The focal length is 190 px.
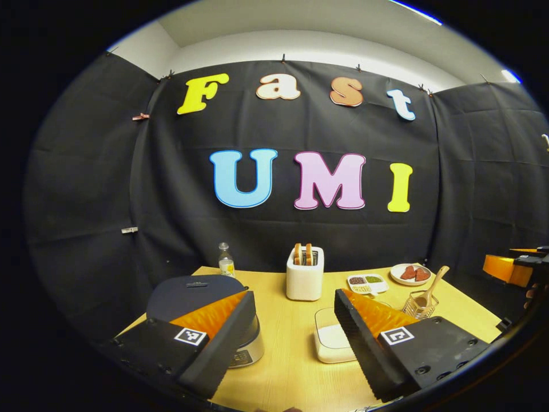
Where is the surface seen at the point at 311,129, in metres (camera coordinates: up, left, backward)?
(0.432, -0.174, -0.814)

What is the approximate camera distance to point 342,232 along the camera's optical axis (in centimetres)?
81.1

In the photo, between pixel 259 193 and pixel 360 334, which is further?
pixel 259 193

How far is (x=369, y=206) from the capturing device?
0.802 meters

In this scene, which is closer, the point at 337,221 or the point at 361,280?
the point at 361,280

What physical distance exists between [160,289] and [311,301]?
0.489 metres

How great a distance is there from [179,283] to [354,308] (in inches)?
16.46

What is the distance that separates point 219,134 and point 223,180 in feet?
0.904

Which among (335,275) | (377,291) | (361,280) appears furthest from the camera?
(335,275)

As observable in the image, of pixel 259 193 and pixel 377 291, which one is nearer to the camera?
pixel 377 291

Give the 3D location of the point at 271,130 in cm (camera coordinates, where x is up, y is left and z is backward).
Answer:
(41.9, 2.4, -83.3)

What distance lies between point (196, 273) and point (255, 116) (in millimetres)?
922

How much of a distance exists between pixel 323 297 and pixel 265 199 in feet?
1.763

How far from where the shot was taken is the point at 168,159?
2.748 ft

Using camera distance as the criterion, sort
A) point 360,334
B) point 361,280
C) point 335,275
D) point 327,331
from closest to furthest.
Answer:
point 360,334, point 327,331, point 361,280, point 335,275

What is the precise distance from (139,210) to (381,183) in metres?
1.293

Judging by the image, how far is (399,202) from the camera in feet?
2.573

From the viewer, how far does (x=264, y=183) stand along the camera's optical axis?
840mm

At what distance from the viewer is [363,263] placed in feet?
2.612

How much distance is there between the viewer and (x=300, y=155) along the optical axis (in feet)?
2.724

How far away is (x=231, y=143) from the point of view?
0.849 meters

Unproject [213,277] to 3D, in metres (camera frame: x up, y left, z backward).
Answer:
(-0.203, 0.160, -0.413)

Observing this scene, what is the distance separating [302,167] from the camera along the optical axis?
830 mm
